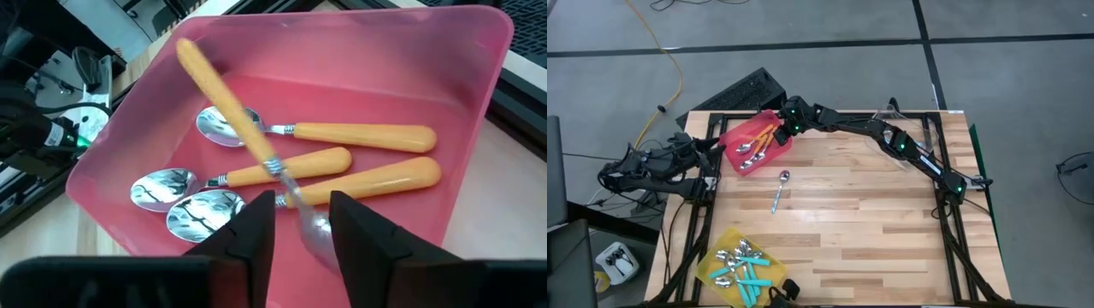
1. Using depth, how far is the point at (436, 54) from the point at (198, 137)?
about 20.9 centimetres
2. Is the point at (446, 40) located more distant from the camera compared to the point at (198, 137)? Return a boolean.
false
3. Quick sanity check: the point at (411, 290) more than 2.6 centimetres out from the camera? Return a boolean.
true
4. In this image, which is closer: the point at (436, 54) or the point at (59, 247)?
the point at (436, 54)
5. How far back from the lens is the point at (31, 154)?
about 29.3 centimetres
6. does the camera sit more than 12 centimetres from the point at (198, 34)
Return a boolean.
true
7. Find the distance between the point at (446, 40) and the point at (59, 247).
about 38.9 centimetres
